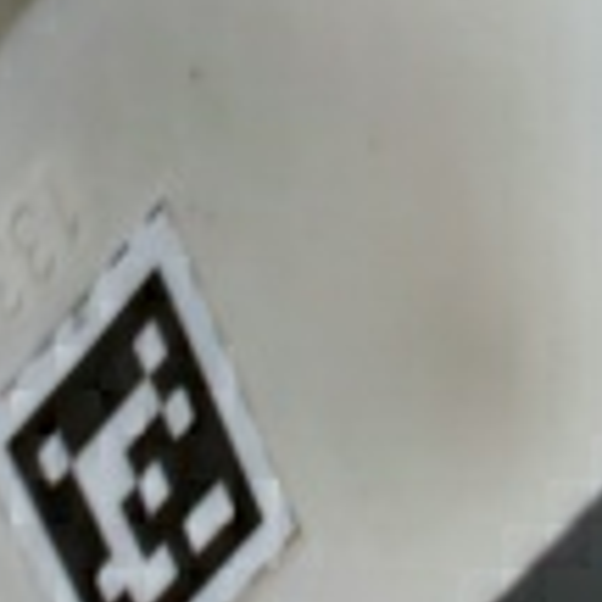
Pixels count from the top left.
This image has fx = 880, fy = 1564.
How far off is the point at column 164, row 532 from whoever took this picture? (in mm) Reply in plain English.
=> The picture puts the point at column 164, row 532 at a depth of 98 millimetres.
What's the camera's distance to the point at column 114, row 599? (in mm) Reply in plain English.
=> The z-distance from the camera to the point at column 114, row 599 is 99 millimetres.
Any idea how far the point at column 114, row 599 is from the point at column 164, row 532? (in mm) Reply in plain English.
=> As the crow flies, the point at column 114, row 599 to the point at column 164, row 532 is 7 millimetres.
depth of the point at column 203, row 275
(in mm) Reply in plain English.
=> The distance between the camera and the point at column 203, row 275 comes out to 93 millimetres.
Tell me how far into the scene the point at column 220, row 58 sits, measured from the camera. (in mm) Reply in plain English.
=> The estimated depth of the point at column 220, row 58 from the camera is 88 millimetres.
